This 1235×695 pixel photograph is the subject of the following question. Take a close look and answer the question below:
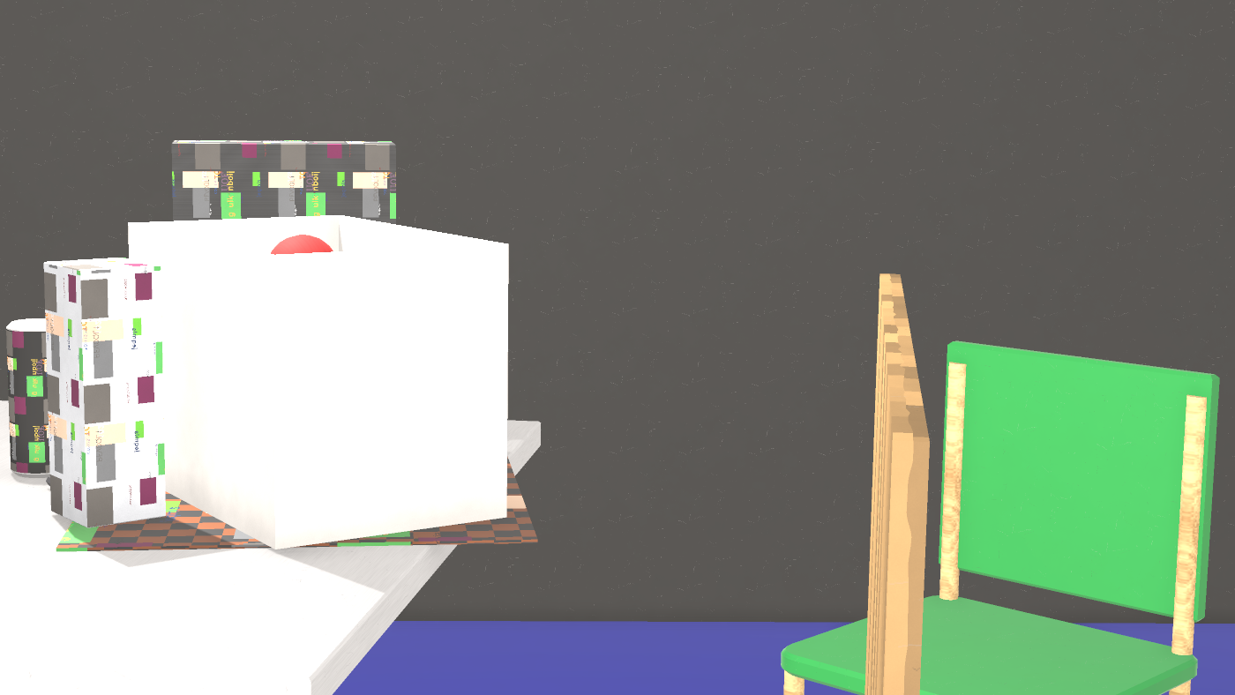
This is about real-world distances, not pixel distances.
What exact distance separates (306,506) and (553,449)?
9.327ft

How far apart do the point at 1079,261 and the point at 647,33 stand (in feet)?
3.548

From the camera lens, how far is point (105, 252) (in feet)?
13.705

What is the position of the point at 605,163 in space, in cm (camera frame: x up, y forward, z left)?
(40.1, 418.9, 2.6)

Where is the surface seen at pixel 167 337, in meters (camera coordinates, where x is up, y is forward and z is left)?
(0.008, 1.586, 0.372)

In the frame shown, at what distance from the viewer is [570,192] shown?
4196 millimetres

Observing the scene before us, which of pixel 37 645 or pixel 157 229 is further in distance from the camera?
pixel 157 229

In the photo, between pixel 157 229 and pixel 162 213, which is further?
pixel 162 213

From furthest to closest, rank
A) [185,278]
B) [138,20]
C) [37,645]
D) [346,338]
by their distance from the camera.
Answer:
[138,20], [185,278], [346,338], [37,645]

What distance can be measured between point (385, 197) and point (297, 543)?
48.0 cm

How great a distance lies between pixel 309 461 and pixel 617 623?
2.954 meters

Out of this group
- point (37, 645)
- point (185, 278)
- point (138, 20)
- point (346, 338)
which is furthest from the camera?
point (138, 20)

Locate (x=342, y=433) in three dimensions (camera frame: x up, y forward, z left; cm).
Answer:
(-6.5, 145.0, 20.7)

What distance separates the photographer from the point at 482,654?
4089 mm

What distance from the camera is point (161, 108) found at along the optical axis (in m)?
4.136

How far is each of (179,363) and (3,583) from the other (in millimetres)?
282

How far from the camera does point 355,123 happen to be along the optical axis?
4156 millimetres

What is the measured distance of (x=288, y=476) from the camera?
142.9 centimetres

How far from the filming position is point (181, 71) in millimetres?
4125

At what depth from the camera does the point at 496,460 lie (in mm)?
1529

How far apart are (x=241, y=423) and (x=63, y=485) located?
16.5cm

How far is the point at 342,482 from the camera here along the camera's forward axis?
1.455 m
